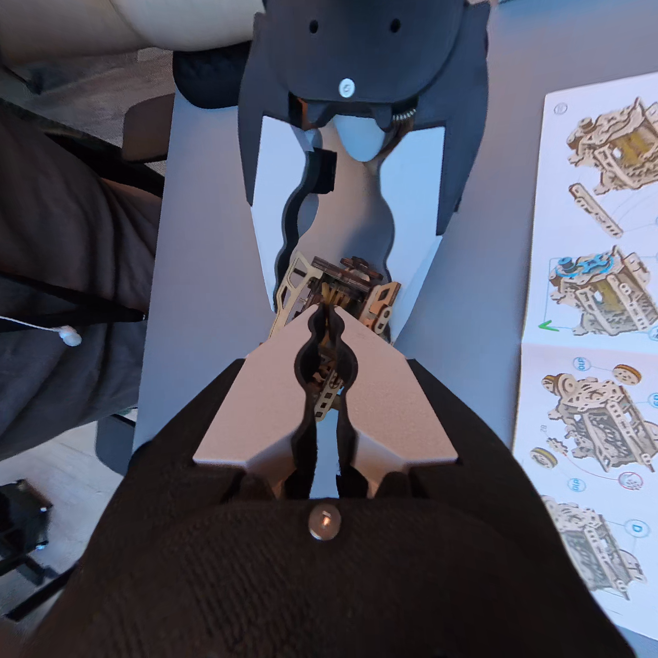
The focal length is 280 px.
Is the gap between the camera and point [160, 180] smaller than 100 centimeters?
yes
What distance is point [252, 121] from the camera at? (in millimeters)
127 millimeters
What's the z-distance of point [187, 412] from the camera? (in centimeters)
7.6 centimeters
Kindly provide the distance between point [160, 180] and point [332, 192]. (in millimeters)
566 millimeters
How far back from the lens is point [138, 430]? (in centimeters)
30.5 centimeters
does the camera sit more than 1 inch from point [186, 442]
yes
